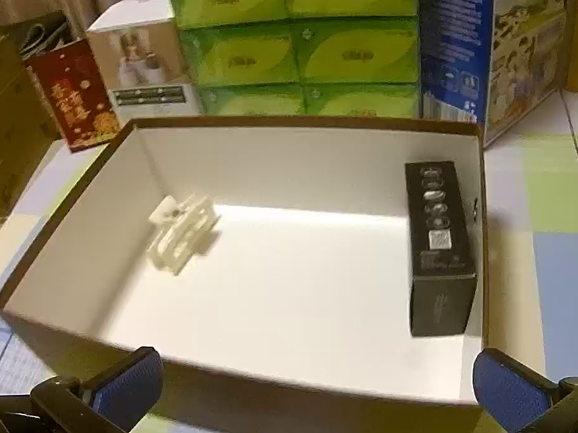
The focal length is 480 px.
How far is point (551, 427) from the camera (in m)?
0.070
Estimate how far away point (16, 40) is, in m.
1.181
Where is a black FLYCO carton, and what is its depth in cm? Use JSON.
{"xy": [444, 275], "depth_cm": 31.5}
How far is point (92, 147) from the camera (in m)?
0.639
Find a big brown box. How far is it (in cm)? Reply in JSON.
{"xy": [3, 129], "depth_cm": 108.7}
